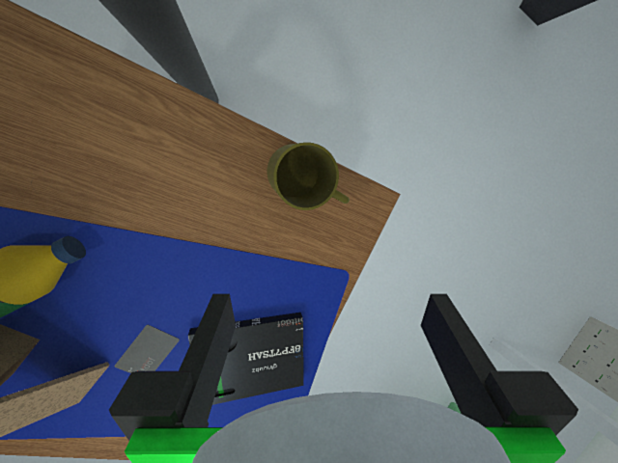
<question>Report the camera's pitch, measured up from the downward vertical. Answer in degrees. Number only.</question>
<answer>22</answer>
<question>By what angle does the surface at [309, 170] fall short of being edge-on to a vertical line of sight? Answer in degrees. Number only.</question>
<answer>90</answer>
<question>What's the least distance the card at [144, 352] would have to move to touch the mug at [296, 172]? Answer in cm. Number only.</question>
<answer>27.4</answer>
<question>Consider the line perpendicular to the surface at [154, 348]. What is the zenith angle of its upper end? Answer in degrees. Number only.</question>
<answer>0</answer>
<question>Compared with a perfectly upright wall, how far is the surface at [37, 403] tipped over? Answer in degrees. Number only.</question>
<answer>39</answer>
